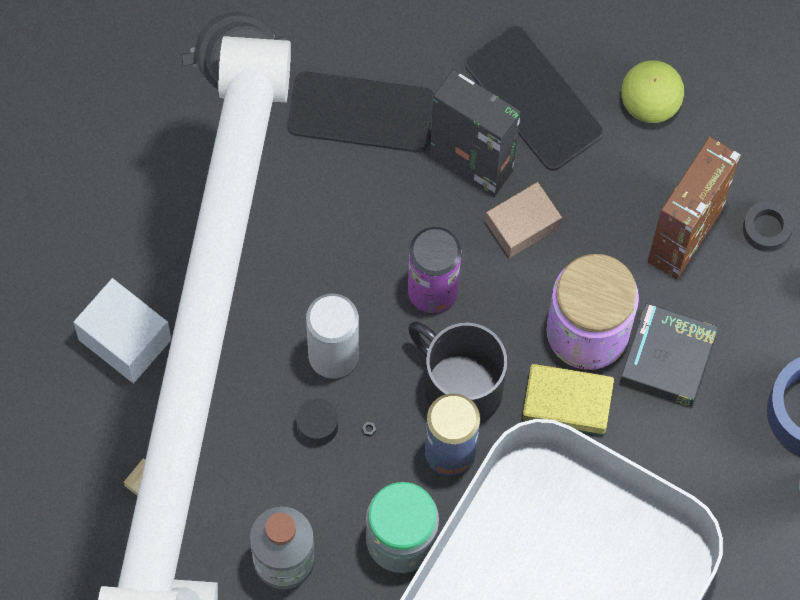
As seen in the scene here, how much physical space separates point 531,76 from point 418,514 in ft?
1.764

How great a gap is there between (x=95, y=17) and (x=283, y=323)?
0.408 metres

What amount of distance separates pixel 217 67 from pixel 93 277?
0.431m

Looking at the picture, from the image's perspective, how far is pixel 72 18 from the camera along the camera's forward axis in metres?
3.388

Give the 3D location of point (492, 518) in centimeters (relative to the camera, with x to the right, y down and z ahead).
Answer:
(9.6, 22.6, 321.6)

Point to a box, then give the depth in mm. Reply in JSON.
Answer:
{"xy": [668, 355], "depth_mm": 3247}

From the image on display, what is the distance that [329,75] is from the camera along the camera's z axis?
3.361m

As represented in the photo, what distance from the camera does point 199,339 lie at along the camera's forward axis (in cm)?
266.8

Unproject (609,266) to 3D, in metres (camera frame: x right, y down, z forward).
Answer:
(0.213, -0.034, 3.160)

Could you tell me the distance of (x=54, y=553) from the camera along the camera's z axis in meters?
3.203

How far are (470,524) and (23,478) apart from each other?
0.467 meters

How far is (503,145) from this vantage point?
319.6cm

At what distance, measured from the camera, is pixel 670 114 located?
332.1 cm

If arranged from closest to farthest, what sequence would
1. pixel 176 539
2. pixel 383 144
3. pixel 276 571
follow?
pixel 176 539, pixel 276 571, pixel 383 144

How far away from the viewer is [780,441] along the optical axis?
3.244m

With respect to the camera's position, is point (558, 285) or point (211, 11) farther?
point (211, 11)

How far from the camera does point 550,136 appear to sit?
3342 millimetres

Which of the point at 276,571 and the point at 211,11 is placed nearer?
the point at 276,571
